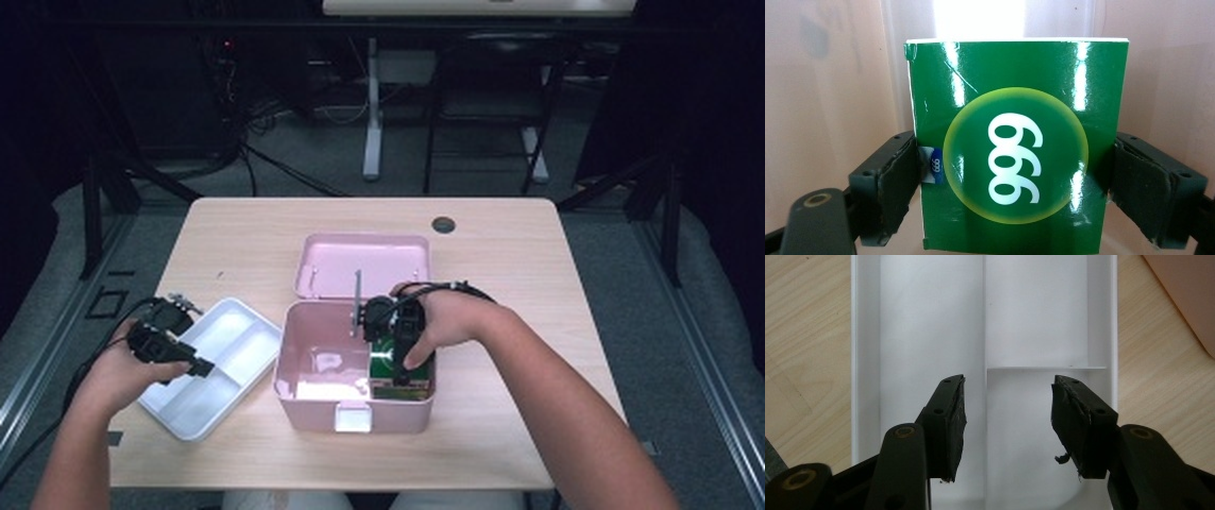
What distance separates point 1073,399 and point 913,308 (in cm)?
13.0

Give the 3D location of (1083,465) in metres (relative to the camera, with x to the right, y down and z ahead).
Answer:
(0.032, 0.028, 0.079)

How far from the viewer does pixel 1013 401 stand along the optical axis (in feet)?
0.545

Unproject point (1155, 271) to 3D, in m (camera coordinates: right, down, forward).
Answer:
(0.120, -0.080, 0.165)

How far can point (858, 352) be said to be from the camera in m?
0.154

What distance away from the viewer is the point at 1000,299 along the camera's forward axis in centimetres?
16.5

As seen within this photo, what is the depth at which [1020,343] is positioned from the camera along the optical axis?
0.166 m

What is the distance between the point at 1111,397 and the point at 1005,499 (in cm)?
10.3

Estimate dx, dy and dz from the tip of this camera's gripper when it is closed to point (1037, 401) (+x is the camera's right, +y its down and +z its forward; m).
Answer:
(0.024, 0.007, 0.053)

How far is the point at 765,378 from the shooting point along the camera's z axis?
0.528 ft

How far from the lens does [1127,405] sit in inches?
6.62

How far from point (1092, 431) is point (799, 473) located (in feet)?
0.270

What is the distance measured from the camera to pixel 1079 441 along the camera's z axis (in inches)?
3.15

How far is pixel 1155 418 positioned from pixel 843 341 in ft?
0.765

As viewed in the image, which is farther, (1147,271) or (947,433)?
(1147,271)

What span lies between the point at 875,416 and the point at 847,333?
0.062 metres

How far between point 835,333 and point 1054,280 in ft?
0.528

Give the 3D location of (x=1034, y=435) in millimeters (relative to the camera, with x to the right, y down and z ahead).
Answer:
(33, 39, 167)

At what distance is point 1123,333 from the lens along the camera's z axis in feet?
0.551

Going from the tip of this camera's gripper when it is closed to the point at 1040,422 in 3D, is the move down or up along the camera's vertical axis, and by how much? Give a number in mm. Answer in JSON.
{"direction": "down", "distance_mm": 21}

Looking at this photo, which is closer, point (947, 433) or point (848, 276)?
point (947, 433)

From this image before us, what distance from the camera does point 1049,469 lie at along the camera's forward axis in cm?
16.7

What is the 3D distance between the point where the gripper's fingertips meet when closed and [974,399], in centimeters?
5.6

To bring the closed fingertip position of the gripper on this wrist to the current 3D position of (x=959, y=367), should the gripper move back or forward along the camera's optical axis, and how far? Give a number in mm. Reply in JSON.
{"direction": "forward", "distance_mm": 52}
